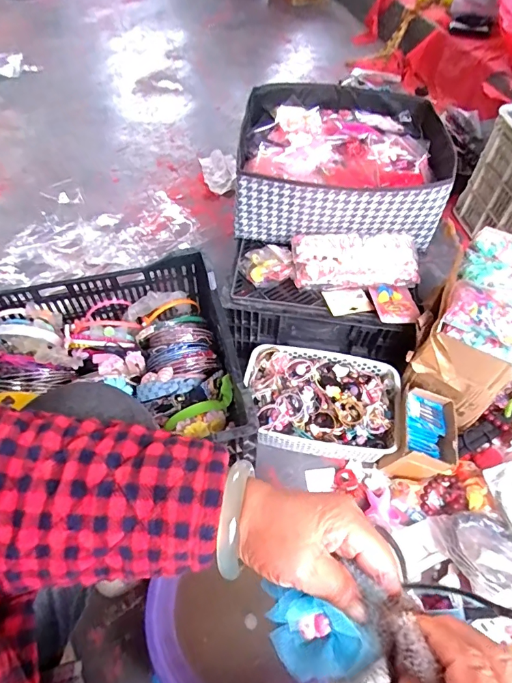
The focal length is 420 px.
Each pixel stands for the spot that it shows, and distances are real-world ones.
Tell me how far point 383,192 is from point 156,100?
4.051ft

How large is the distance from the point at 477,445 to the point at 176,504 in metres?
0.76

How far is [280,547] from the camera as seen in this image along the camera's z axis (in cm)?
24.4

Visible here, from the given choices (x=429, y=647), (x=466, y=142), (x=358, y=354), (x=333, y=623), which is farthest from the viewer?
(x=466, y=142)

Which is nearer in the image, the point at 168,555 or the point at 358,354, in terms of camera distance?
the point at 168,555

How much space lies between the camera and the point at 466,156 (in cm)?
144.0

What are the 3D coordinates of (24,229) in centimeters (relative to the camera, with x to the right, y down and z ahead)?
(-63.2, -30.7, 115.1)

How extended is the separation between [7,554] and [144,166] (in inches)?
53.62

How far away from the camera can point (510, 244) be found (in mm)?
785

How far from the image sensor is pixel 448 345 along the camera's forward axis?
695 mm

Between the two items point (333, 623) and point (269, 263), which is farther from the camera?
point (269, 263)

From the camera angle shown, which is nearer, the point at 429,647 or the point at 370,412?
the point at 429,647

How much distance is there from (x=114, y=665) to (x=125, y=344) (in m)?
0.53

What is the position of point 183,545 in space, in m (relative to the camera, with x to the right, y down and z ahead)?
(-0.045, 0.127, 0.263)

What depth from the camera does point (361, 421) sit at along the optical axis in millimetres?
772

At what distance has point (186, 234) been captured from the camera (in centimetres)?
106.5

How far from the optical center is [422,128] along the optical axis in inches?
35.99

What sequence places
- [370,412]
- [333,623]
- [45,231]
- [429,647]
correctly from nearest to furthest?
[429,647], [333,623], [370,412], [45,231]

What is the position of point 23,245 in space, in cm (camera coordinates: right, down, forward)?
(-62.7, -25.9, 113.6)

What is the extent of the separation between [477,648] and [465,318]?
21.87 inches

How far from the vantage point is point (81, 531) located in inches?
10.22

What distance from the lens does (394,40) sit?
1773mm

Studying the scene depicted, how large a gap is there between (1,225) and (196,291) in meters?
0.71
